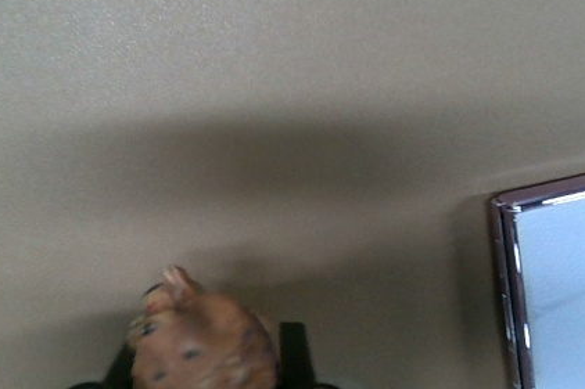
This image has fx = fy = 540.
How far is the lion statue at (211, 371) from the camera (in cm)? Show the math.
Physical size ~ 3.4 cm
Edges: (132, 379), (278, 366)
Size in pixels = sqrt((278 - 132)**2 + (379 - 366)**2) = 147 px
Distance from the camera = focal length * physical size / size in pixels = 540 * 3.4 / 147 = 12.5 cm
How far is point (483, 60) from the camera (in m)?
0.170
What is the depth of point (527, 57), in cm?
17.1
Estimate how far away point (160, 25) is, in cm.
16.4
